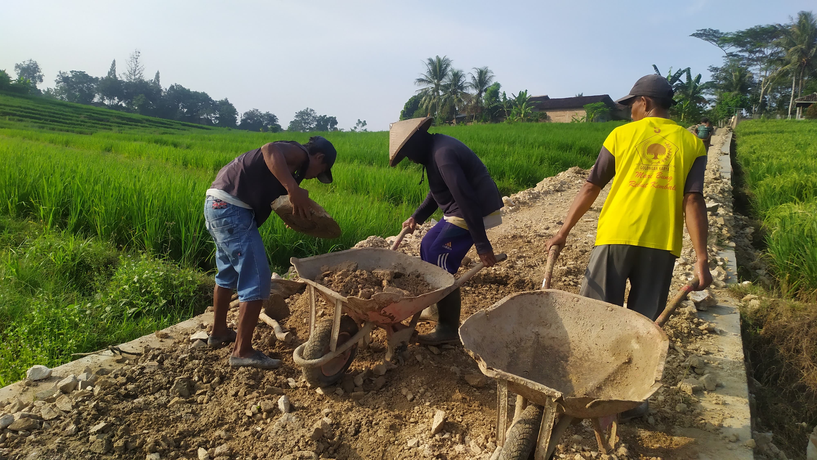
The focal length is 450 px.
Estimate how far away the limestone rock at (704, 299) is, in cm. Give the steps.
Opposite edges: (694, 304), (713, 294)
True span ~ 16.5 cm
Apparent span = sqrt((713 - 694)**2 + (304 - 294)**2) = 21 px
Depth = focal length * true span / apparent span = 450 * 16.5 / 21 = 353.6 cm
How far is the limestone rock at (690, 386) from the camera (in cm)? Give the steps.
Opposite edges: (678, 386), (703, 386)
True span ~ 14.4 cm
Apparent span = 703 - 678 = 25 px
Depth = focal length * true span / apparent span = 450 * 14.4 / 25 = 259.2 cm
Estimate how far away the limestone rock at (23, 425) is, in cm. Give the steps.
Opposite edges: (7, 426), (39, 424)
True span ~ 14.1 cm
Apparent span = sqrt((39 - 7)**2 + (426 - 424)**2) = 32 px
Depth = focal length * true span / apparent span = 450 * 14.1 / 32 = 198.3 cm
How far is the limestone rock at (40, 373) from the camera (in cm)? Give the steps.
Opposite edges: (26, 374), (52, 369)
True span ~ 13.8 cm
Apparent span = sqrt((52 - 26)**2 + (374 - 369)**2) = 26 px
Depth = focal length * true span / apparent span = 450 * 13.8 / 26 = 238.8 cm
